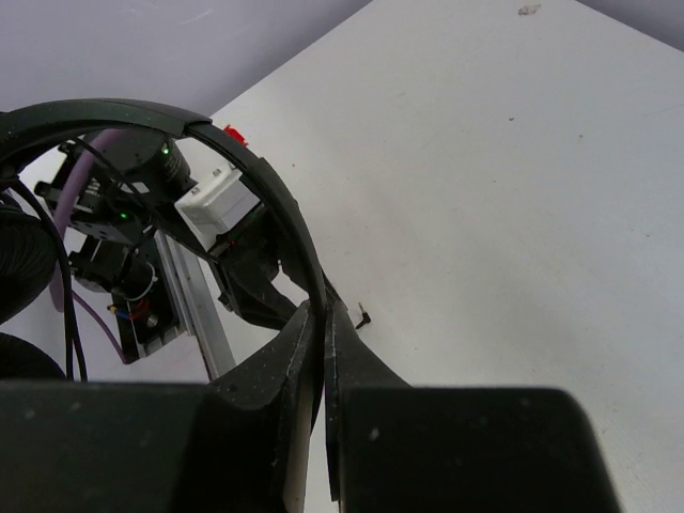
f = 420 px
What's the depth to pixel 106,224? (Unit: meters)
0.369 m
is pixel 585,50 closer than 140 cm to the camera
yes
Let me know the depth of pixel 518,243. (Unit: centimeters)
49.1 cm
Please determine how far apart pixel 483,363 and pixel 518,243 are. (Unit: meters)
0.150 m
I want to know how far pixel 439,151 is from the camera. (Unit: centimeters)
58.9 cm
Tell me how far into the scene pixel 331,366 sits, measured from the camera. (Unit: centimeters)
8.9 cm
